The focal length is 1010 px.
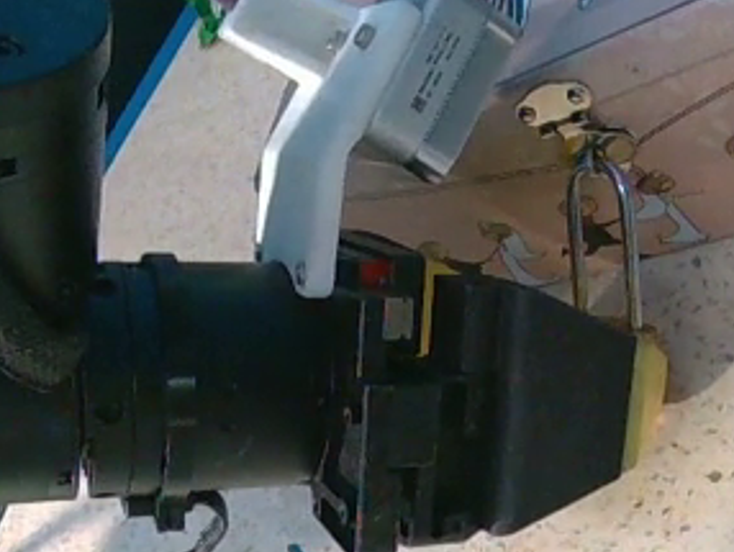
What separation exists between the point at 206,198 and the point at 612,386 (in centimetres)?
39.7

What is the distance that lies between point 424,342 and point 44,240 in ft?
0.300

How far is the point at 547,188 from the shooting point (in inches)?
11.88

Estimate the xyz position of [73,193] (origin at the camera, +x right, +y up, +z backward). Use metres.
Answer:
(-0.050, 0.013, -0.176)

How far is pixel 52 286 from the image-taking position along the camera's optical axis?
0.594ft

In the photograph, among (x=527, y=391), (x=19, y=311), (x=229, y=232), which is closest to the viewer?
(x=19, y=311)

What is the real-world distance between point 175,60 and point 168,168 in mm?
137

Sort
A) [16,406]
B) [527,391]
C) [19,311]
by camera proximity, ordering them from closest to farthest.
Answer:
[19,311], [16,406], [527,391]

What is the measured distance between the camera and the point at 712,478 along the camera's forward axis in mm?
262

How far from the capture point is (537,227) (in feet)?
1.049

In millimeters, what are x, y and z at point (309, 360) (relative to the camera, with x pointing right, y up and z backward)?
(-13, -19, -227)

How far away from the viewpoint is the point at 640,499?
274 mm

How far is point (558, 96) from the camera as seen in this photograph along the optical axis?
267 millimetres

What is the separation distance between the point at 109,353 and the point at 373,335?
0.177ft

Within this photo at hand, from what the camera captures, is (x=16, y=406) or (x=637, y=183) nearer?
(x=16, y=406)

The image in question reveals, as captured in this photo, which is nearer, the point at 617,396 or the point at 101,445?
the point at 101,445

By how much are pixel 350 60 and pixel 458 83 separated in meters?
0.026

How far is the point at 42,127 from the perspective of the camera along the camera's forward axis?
0.163 meters

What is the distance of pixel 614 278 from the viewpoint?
1.054 feet

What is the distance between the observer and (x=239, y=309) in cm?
22.2

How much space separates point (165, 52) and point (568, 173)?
1.951 feet

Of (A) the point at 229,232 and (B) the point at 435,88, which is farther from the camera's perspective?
(A) the point at 229,232

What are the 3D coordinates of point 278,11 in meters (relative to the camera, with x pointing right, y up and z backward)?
(-0.021, 0.063, -0.253)
